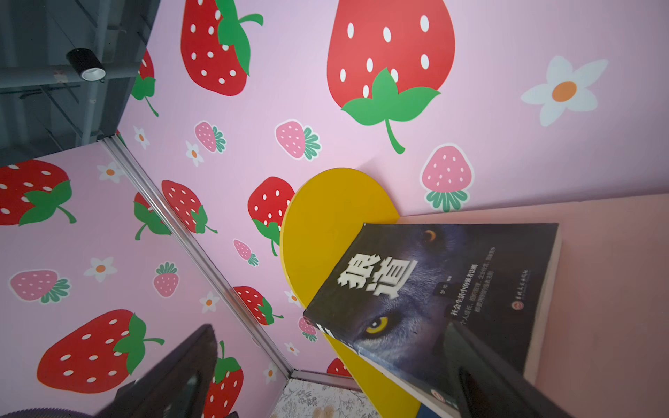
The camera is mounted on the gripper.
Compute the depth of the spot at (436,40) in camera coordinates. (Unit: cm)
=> Estimated at 28 cm.
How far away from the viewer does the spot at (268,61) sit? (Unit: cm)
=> The camera is 39 cm from the spot at (268,61).
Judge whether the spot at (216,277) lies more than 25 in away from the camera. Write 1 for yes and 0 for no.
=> 1
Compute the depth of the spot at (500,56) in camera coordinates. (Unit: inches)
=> Looks like 10 in.
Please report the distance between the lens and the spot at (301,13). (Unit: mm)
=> Roughly 332 mm from the viewpoint.
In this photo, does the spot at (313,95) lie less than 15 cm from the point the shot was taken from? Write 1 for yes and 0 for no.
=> 0
